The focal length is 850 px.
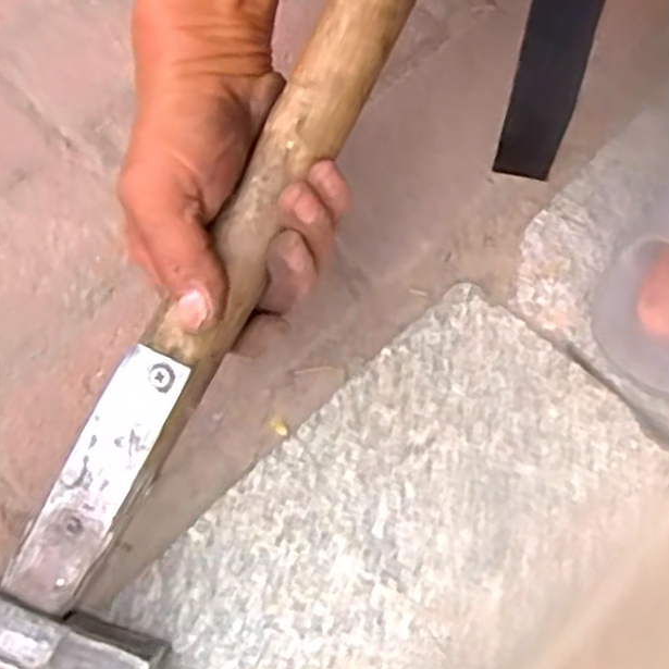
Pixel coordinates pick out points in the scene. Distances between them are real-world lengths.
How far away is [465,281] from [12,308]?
24.3cm

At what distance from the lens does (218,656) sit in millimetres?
388

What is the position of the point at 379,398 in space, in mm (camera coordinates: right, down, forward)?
(23, 32, 427)

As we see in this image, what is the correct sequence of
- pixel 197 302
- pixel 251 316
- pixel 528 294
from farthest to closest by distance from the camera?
1. pixel 528 294
2. pixel 251 316
3. pixel 197 302

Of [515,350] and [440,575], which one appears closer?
[440,575]

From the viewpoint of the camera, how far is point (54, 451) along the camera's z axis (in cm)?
44.1

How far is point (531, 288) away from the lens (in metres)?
0.437

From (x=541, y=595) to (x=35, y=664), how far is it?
20.8cm

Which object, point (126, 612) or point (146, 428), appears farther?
point (126, 612)

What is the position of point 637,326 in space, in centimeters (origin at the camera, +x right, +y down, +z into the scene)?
(14.3, -0.3, 38.5)

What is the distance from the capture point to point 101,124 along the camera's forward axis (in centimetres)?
52.5

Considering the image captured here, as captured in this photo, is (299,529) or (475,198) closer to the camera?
(299,529)

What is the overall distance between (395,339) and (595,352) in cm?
10.2

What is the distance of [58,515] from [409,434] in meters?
0.157

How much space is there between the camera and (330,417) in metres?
0.428

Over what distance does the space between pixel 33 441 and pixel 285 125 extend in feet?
0.664

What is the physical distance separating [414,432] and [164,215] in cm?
15.8

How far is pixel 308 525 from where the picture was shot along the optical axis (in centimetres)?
40.6

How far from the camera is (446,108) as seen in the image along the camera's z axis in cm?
50.6

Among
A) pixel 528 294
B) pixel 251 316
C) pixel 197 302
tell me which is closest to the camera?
pixel 197 302

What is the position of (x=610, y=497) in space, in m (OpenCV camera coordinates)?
(0.128, 0.076, 0.385)

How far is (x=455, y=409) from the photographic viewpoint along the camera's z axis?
0.416m

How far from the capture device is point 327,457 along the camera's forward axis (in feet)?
1.373
